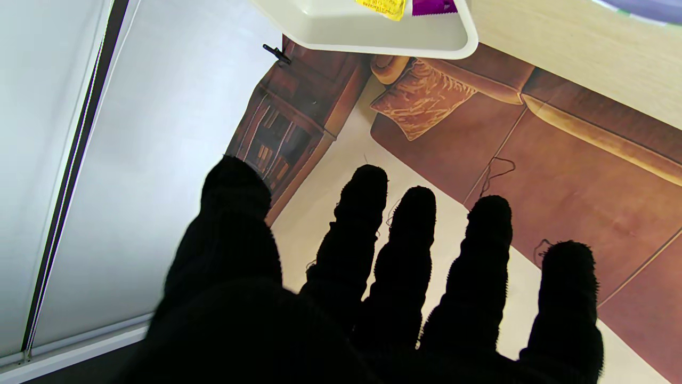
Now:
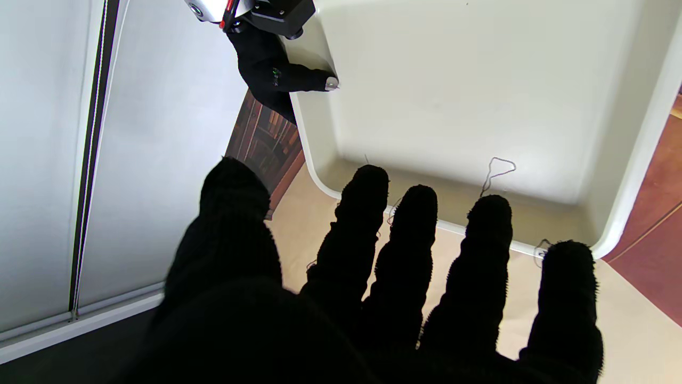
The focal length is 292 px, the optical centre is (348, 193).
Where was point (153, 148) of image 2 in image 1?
[136, 179]
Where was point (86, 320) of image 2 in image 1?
[40, 362]
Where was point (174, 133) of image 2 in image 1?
[159, 164]
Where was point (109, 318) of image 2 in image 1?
[67, 360]
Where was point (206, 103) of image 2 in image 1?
[195, 137]
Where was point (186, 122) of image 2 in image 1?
[173, 155]
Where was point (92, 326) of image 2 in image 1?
[47, 370]
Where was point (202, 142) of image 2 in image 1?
[187, 175]
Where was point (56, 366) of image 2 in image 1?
out of view
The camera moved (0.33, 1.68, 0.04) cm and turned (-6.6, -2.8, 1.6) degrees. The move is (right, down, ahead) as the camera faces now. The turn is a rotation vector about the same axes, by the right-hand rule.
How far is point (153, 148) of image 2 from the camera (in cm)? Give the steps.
In image 1: (136, 179)
Lens distortion: small
Without the rotation = (136, 179) rotated by (6.6, 2.8, -1.6) degrees = (154, 152)
Shift in y = 152 - 148 = 4 px, too small to triangulate
Depth by eye ≈ 120.2 cm
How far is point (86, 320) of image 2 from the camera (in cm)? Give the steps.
In image 1: (40, 362)
Lens distortion: too large to triangulate
Depth by eye ≈ 171.2 cm
